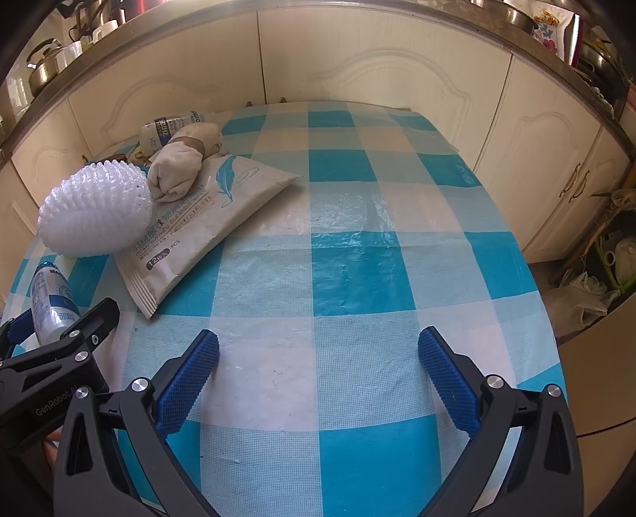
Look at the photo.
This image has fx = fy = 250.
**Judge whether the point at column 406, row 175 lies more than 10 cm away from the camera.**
Yes

